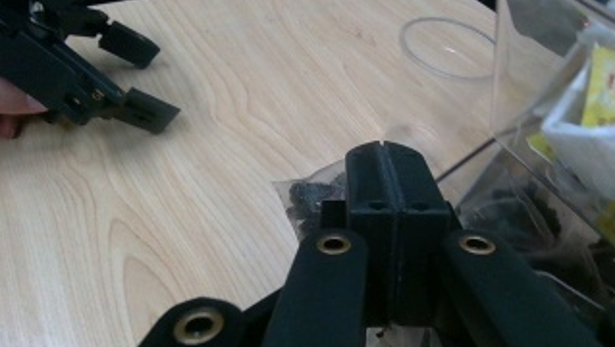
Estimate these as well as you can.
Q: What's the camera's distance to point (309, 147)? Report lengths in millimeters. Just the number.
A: 320
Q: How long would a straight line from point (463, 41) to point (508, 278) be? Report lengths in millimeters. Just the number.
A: 253
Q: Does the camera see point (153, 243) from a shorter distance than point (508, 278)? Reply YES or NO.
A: NO
